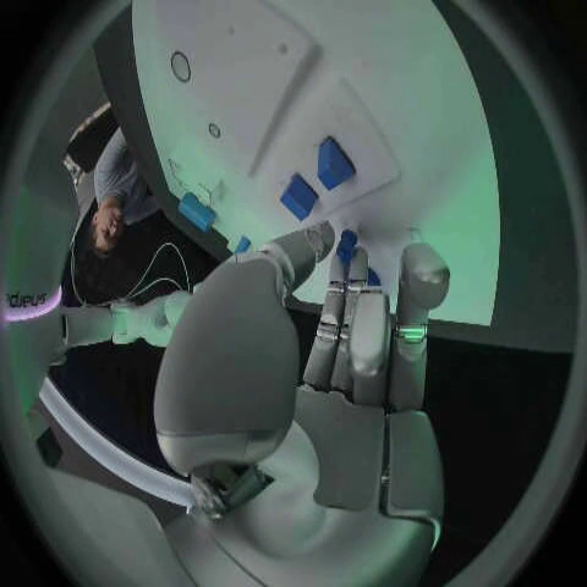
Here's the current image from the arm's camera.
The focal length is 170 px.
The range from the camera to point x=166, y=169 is 197 mm.
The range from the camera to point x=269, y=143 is 98 mm.
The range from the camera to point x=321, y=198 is 116 mm.
